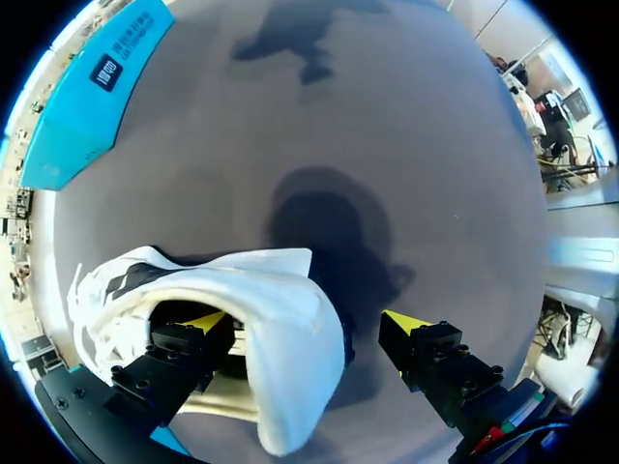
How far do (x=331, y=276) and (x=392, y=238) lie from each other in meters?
0.06

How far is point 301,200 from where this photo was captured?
6.18 inches

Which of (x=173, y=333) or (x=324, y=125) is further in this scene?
(x=324, y=125)

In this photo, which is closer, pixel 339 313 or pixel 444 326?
pixel 444 326

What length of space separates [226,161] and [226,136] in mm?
26

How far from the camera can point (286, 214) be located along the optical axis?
0.16 m

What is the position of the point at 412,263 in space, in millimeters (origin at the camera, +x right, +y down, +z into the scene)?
(87, 22, 155)

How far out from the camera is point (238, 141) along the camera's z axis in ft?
0.52

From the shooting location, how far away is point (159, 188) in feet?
0.53

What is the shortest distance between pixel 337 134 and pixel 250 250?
12.0 centimetres

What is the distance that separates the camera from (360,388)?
0.15m

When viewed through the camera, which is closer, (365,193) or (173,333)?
(173,333)

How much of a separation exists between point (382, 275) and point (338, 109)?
14.9cm

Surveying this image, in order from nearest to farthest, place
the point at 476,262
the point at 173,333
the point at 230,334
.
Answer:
the point at 173,333
the point at 230,334
the point at 476,262

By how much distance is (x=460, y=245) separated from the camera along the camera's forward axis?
15.3 cm

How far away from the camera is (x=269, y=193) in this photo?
0.16 m

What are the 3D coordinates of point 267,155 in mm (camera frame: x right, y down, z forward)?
(-34, -68, 158)

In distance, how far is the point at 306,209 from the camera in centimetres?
15.7

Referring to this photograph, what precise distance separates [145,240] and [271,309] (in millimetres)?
178

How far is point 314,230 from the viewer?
15.7 centimetres

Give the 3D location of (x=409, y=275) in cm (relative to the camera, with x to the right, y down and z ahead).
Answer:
(8.5, 3.3, 15.5)

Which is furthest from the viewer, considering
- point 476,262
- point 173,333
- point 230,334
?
point 476,262

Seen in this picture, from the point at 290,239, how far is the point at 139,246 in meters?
0.16
